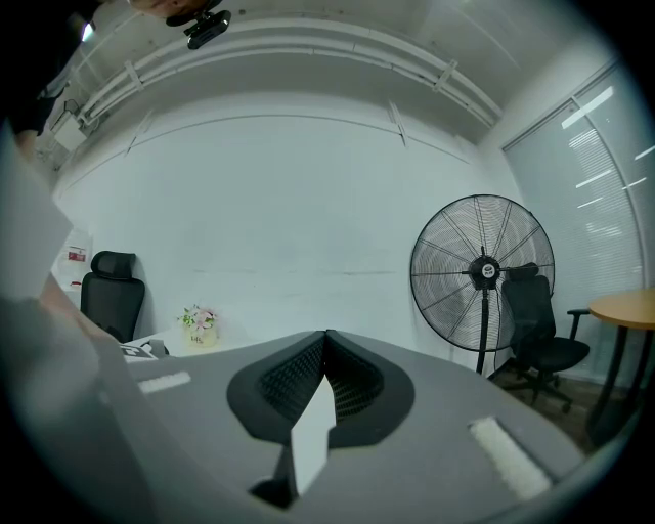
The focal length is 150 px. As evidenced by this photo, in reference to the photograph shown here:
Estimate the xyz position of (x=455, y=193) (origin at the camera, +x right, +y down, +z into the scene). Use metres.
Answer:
(0.997, -0.502, 0.953)

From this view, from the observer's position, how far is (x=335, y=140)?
0.85 metres

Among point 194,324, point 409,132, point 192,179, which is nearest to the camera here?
point 194,324

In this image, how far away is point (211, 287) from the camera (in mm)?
615

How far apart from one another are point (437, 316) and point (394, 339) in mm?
253

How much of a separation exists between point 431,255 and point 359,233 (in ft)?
1.32

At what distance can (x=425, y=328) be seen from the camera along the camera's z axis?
74.2 cm

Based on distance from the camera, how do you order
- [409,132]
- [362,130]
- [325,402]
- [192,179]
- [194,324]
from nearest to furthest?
1. [194,324]
2. [325,402]
3. [192,179]
4. [362,130]
5. [409,132]

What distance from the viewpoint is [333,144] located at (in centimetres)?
84.1

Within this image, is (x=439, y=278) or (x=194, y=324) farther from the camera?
(x=439, y=278)

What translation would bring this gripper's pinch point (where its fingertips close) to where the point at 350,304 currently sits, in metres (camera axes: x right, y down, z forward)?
(0.113, 0.165, 0.601)

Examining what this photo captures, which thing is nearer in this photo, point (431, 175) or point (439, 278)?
point (439, 278)

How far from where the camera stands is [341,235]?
29.70 inches

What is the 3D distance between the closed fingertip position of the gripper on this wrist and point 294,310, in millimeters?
603

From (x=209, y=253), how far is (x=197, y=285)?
6.47 inches

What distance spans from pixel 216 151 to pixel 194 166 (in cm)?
15.9

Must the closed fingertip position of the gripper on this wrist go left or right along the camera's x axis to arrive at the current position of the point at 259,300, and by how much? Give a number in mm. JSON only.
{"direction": "left", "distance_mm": 300}

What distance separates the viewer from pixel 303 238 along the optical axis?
0.72 meters

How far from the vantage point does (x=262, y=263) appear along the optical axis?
0.68m

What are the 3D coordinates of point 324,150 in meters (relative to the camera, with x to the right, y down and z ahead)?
(-0.019, -0.647, 0.823)

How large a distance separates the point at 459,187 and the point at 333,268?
4.082 feet

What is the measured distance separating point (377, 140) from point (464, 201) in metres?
0.70

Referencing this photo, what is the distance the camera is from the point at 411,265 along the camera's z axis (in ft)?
2.53

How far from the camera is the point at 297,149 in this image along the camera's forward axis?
31.38 inches

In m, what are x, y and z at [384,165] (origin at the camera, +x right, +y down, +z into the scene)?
(0.360, -0.596, 0.873)

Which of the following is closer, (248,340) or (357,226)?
(248,340)

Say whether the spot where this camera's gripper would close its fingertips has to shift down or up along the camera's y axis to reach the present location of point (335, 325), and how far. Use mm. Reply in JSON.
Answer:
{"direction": "down", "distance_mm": 259}
